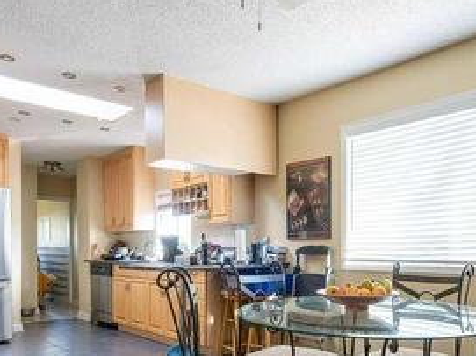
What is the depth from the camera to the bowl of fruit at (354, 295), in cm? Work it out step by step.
Edges: (318, 292), (390, 283)
Physical size across the view ~ 34.0 cm
Size in pixels = sqrt((390 - 318)**2 + (292 - 283)**2) = 73 px
Focal length ~ 430 px
Distance from the camera = focal length * physical size / size in pixels = 430 * 34.0 / 73 = 200.3 cm
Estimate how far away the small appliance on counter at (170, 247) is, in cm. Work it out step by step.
Edges: (170, 235), (170, 263)
Physical size across the view ~ 36.1 cm
Size in pixels = 263 - 235 = 28 px
Distance from the camera = focal length * physical size / size in pixels = 430 * 36.1 / 28 = 554.4 cm
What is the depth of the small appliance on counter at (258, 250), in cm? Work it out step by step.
Edges: (258, 239), (258, 264)
Physical size across the view ~ 25.5 cm
Size in pixels = 264 - 239 = 25 px
Distance from the camera = focal length * physical size / size in pixels = 430 * 25.5 / 25 = 438.6 cm
